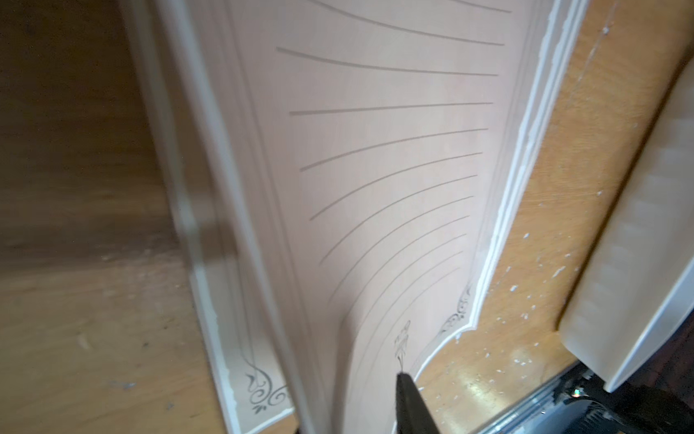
1. is the camera less than 3 cm away from the spot at (x=139, y=34)
No
2. Can you estimate how far the spot at (x=84, y=430) is from the spot at (x=139, y=34), in centimeters?
13.2
3. How far off is the spot at (x=562, y=339) from whoever took this picture, in centimeters?
31.9
4. From the camera's point of view, is the spot at (x=598, y=210) or the spot at (x=68, y=326) farther away?
spot at (x=598, y=210)
5. depth from camera for the spot at (x=84, y=430)
Measure in centimeters.
10.7
